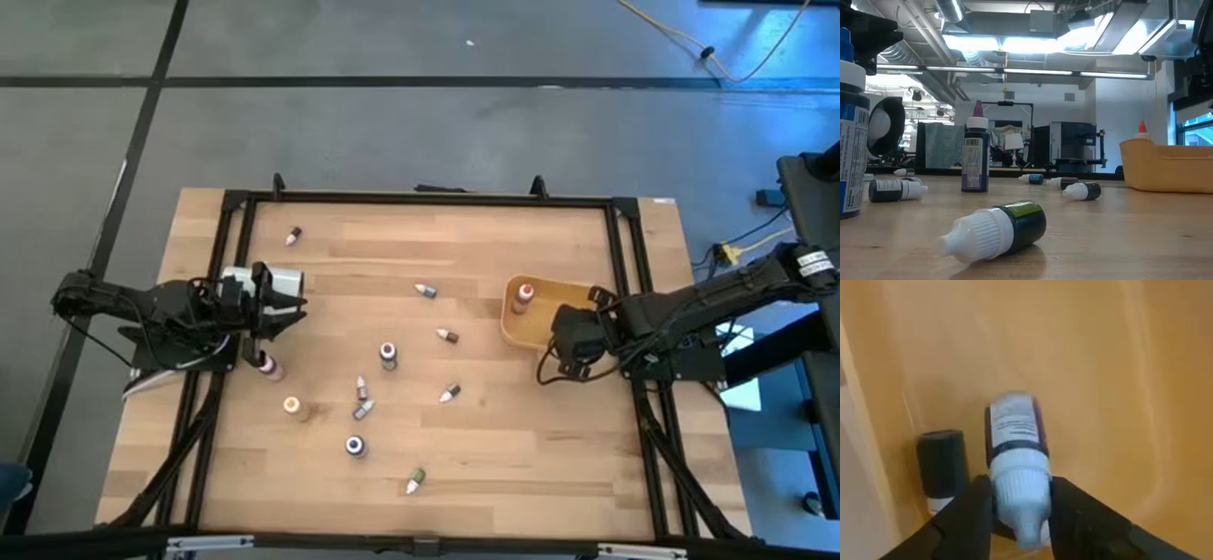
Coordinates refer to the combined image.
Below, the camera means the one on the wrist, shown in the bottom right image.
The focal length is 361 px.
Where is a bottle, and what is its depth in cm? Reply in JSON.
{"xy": [1016, 452], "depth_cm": 9.9}
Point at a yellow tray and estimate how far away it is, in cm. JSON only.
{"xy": [1212, 396], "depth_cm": 15.3}
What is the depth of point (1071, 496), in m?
0.087
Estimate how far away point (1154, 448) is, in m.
0.168
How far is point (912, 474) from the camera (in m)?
0.144
